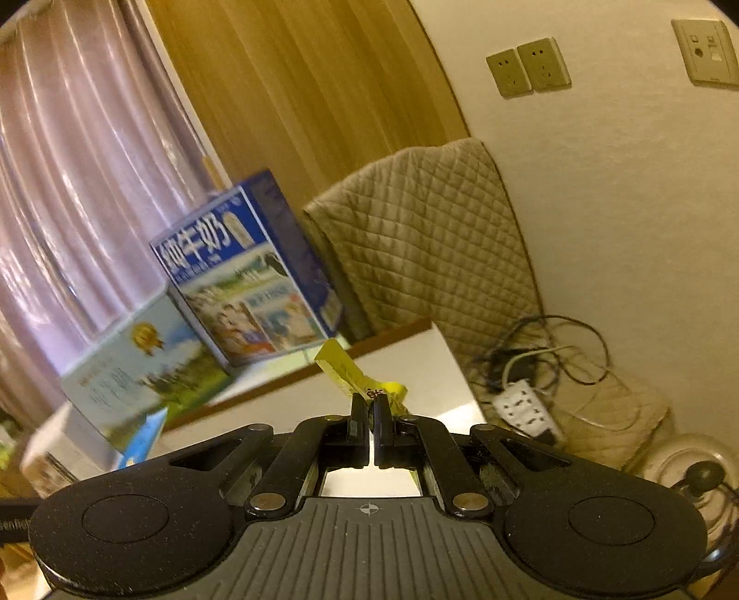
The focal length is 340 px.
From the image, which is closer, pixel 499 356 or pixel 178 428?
pixel 178 428

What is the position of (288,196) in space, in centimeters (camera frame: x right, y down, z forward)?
(-14.4, -22.2, 58.5)

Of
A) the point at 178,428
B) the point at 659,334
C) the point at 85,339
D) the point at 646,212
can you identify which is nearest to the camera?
the point at 178,428

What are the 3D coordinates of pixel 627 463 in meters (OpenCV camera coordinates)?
(0.451, 0.251, 0.438)

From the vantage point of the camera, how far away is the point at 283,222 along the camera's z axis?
0.487m

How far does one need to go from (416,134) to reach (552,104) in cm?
28.8

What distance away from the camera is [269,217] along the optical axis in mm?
452

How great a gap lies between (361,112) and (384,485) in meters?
0.621

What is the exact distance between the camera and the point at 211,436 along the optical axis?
12.71 inches

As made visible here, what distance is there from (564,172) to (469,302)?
339 mm

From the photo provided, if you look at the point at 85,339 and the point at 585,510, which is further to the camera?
the point at 85,339

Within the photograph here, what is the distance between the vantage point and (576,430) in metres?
0.546

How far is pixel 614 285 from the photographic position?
0.544m

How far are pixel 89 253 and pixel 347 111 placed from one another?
126.6cm

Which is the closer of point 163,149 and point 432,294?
point 432,294

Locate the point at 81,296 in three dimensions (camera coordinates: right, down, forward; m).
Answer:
(-1.254, -0.102, 1.121)

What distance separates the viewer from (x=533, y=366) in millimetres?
709

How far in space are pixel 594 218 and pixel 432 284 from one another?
0.346m

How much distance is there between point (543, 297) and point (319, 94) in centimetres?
68.1

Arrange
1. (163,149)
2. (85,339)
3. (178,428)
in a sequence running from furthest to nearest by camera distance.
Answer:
1. (85,339)
2. (163,149)
3. (178,428)

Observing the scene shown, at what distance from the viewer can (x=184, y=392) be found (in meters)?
0.522

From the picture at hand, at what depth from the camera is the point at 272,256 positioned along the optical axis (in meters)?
0.470

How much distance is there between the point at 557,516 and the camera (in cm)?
4.8
